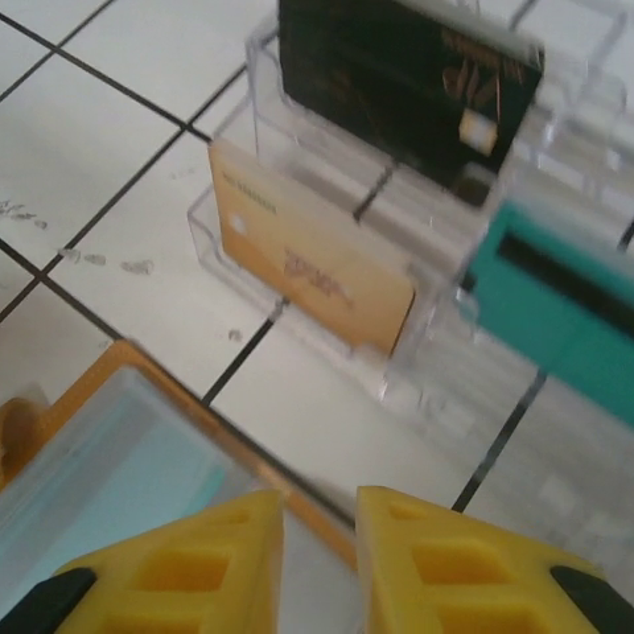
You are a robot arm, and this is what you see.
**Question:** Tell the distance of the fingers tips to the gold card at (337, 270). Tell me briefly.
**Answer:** Around 10.1cm, I'd say.

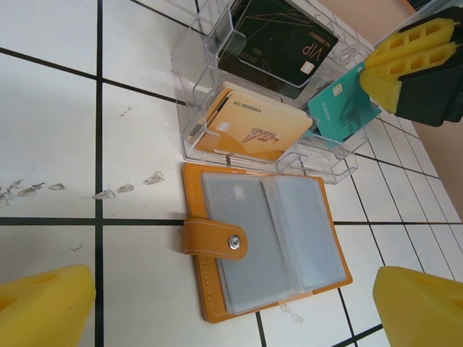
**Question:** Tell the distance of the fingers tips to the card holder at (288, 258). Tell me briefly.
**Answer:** Around 13.2cm, I'd say.

